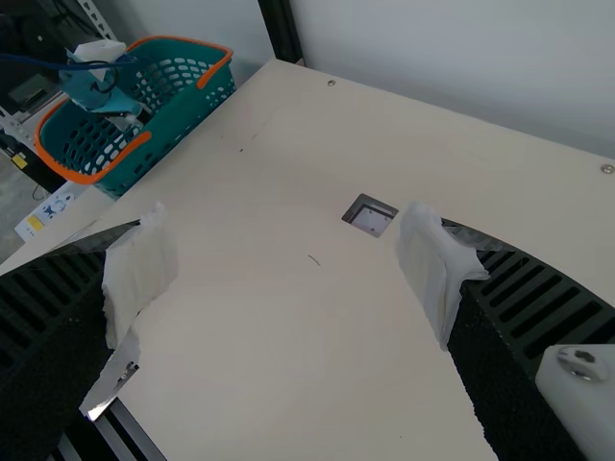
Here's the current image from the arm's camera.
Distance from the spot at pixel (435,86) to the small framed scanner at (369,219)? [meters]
approximately 0.276 meters

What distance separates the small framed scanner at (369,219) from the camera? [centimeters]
approximately 51.6 centimeters

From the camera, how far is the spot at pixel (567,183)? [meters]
approximately 0.476 meters

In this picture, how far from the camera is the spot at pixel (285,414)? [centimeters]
approximately 41.4 centimeters

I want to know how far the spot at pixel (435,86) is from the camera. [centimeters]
approximately 62.0 centimeters

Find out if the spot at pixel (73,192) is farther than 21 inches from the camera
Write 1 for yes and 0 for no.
1

